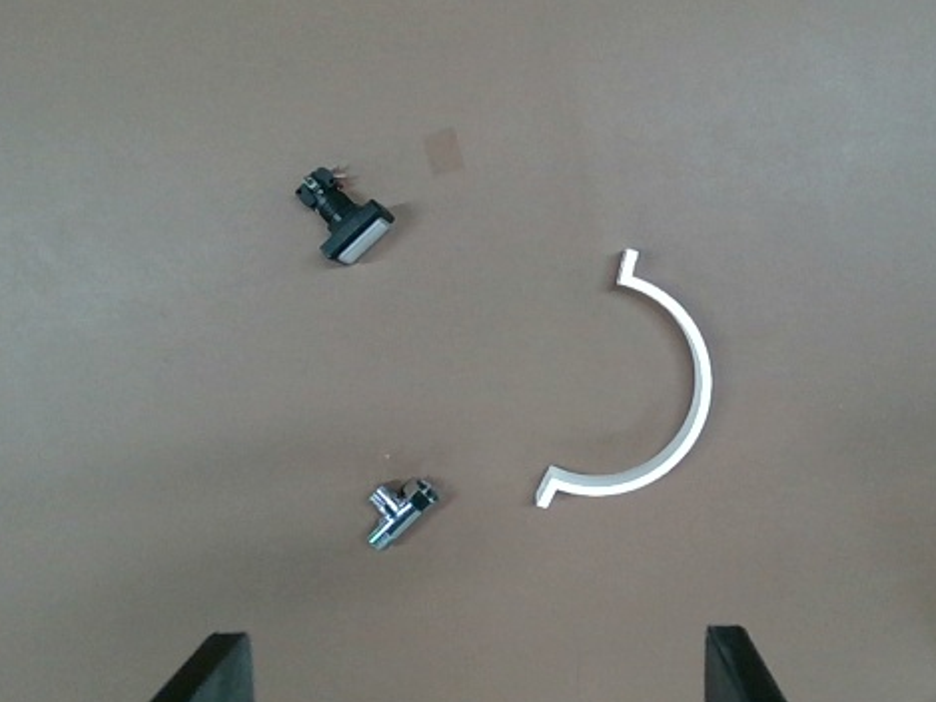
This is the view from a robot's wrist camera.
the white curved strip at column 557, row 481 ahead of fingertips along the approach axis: 38 centimeters
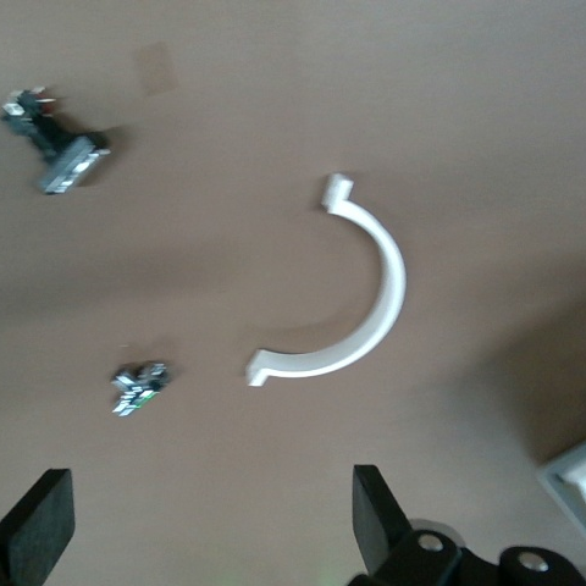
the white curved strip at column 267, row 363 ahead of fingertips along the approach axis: 25 centimeters
